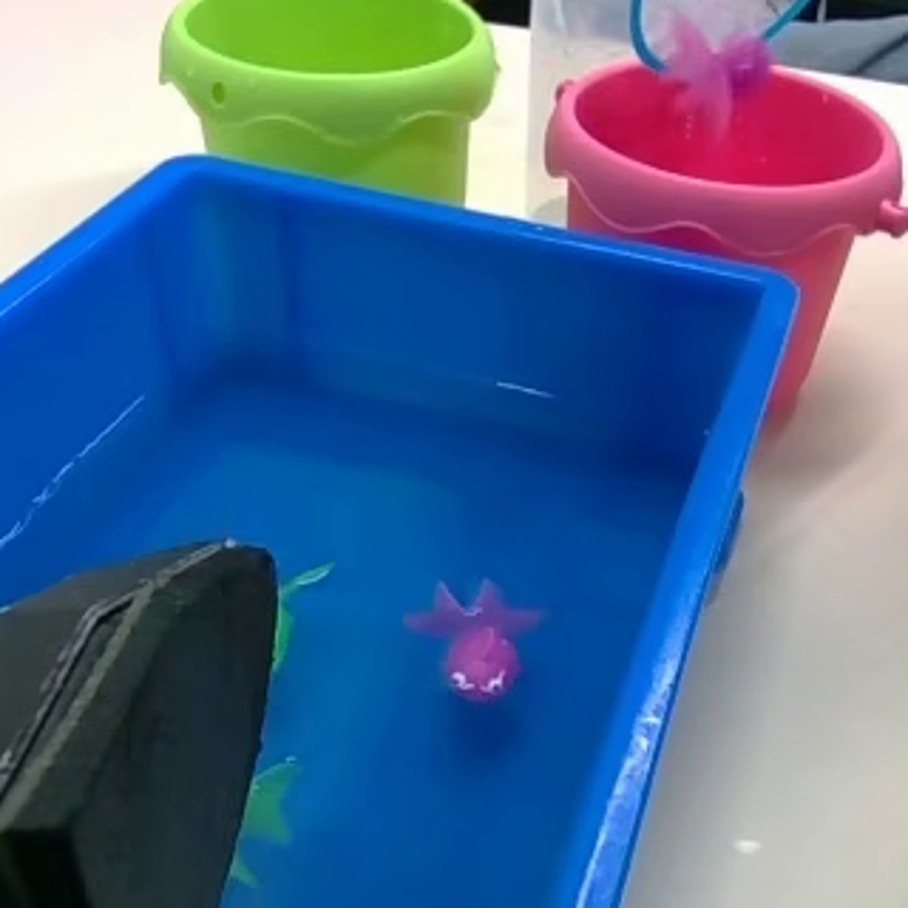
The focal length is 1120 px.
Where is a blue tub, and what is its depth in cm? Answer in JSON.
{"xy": [404, 395], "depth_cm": 36.5}
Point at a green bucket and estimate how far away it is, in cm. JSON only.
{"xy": [347, 106], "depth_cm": 37.3}
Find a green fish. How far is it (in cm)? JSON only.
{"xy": [316, 574], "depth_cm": 30.9}
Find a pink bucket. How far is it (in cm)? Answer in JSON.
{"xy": [776, 191], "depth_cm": 33.9}
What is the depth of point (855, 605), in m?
0.351
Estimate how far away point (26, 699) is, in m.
0.064
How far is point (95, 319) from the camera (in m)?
0.315
